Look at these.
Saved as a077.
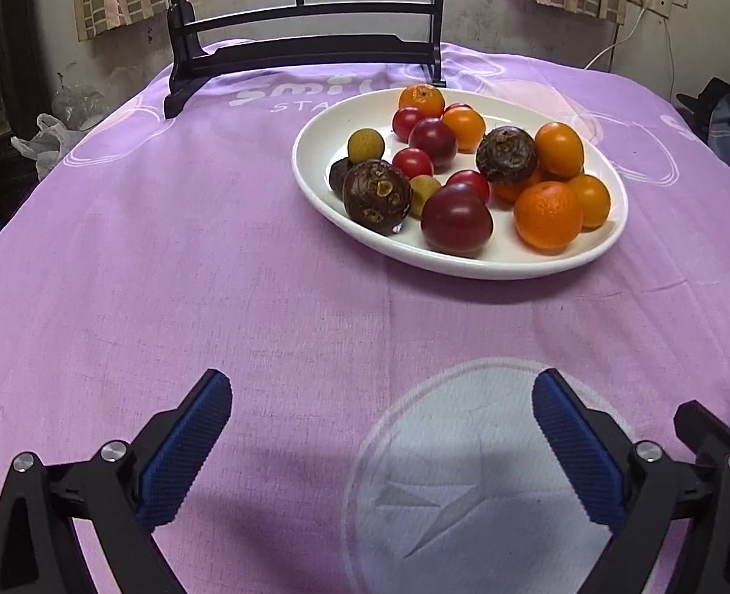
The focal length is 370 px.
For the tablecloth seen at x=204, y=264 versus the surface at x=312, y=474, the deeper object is the tablecloth seen at x=204, y=264.
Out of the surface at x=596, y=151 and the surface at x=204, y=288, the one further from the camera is the surface at x=596, y=151.
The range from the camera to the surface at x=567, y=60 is 0.845 m.
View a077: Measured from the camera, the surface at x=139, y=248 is 0.235 m away.
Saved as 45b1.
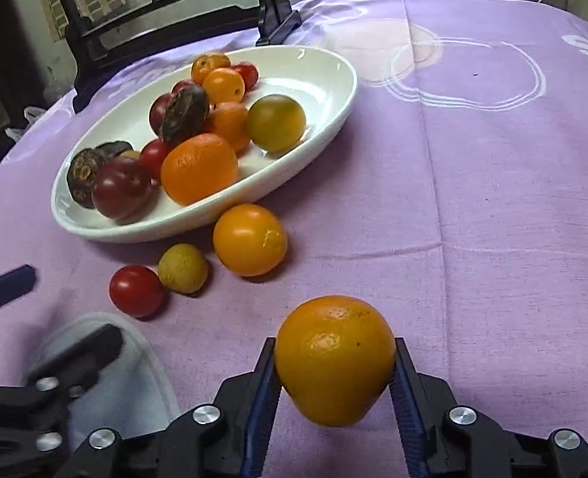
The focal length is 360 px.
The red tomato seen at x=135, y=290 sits 0.168 m from the camera.
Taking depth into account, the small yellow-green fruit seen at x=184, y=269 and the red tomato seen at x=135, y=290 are 0.028 m apart.
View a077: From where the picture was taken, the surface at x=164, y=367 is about 0.181 m away.
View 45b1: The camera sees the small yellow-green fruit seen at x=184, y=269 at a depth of 0.175 m.
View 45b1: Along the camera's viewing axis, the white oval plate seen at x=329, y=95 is 0.261 m out.
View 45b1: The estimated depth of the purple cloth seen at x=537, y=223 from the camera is 0.154 m.
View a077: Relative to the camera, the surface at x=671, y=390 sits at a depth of 0.160 m.
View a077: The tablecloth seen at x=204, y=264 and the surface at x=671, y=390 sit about 0.304 m from each other.
